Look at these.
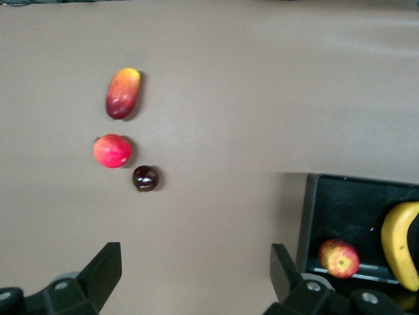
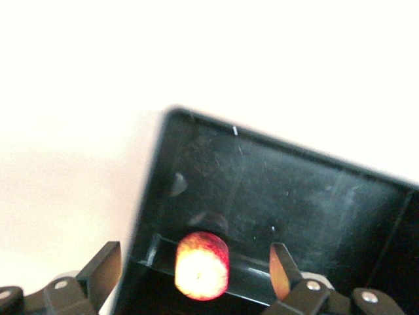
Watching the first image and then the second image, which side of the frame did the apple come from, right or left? right
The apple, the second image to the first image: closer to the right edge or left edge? right edge
